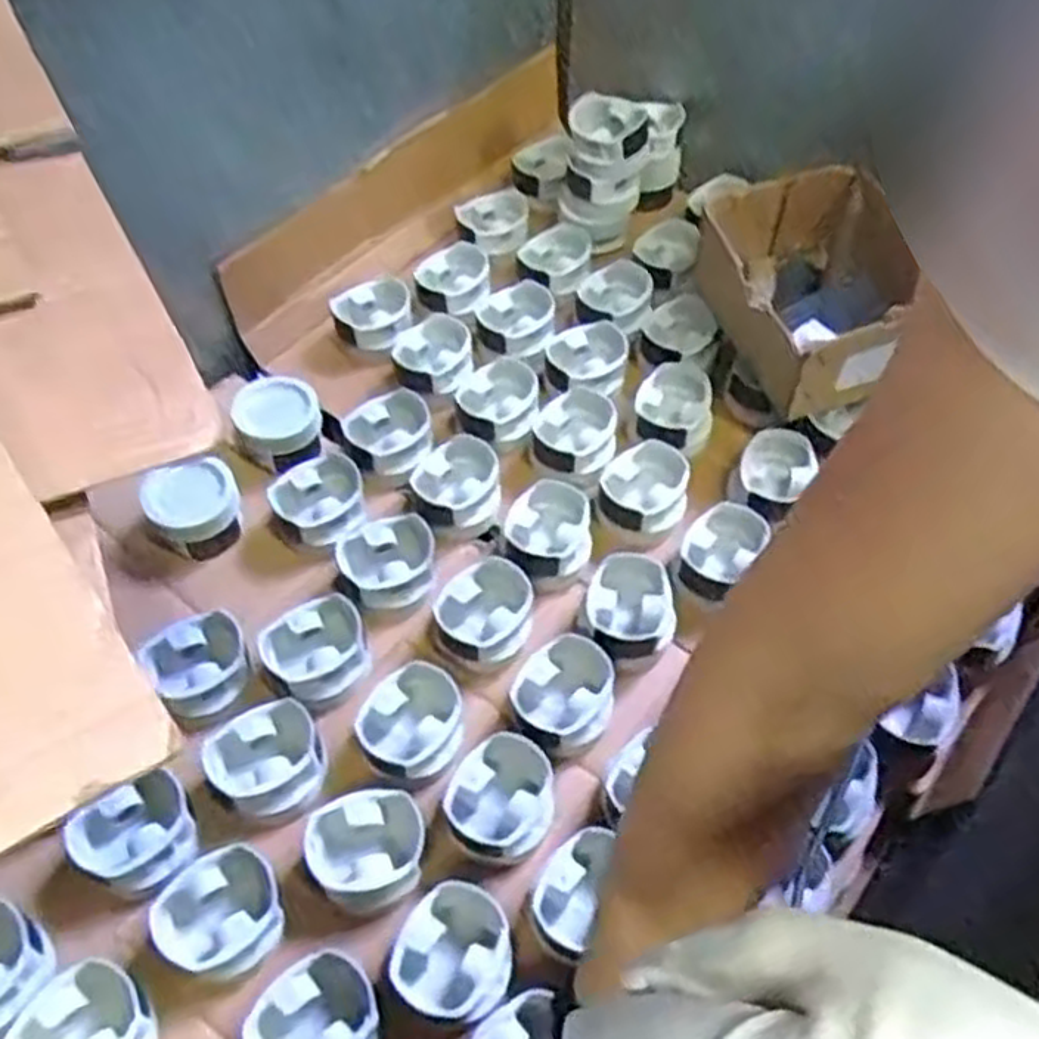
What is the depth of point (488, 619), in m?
0.735
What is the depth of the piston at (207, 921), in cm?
62.9
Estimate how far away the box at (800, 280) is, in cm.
87.5
